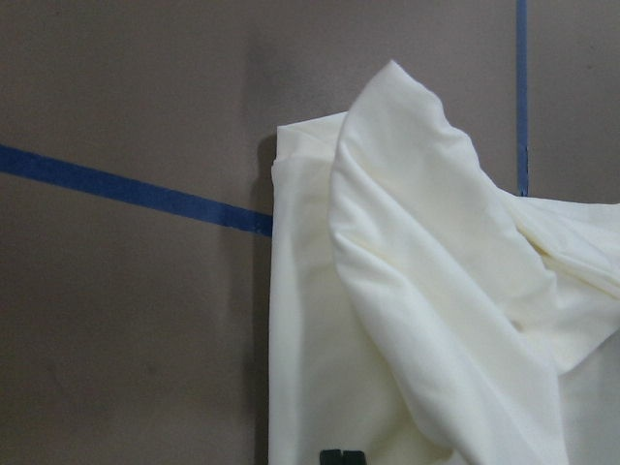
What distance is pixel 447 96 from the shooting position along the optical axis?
266 millimetres

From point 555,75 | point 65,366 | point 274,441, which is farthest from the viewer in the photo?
point 555,75

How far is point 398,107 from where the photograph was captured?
0.681 feet

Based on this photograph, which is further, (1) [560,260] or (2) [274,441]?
(1) [560,260]

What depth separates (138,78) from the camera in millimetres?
189

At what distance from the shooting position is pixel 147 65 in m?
0.192

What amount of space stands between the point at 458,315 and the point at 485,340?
0.063 ft

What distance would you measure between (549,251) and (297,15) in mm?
194

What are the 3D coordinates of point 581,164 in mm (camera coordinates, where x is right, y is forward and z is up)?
(189, 313, 50)

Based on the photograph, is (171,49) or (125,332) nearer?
(125,332)

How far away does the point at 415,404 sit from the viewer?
18.1 cm

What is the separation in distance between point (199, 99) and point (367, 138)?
77mm

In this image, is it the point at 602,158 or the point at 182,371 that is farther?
the point at 602,158

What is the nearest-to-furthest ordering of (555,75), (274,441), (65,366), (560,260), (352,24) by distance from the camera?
(65,366)
(274,441)
(352,24)
(560,260)
(555,75)

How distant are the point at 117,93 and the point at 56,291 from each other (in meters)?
0.082

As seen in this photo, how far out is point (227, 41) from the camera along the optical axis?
21.1 centimetres

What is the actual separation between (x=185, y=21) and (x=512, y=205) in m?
0.199

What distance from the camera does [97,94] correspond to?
181mm

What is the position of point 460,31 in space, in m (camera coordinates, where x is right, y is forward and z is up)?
(0.095, 0.284, 0.129)

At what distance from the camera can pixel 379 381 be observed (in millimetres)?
194

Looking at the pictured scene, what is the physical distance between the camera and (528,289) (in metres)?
0.246

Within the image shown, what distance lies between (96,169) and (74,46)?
0.052 meters

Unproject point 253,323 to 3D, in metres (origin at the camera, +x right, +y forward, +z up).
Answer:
(-0.024, 0.191, -0.037)
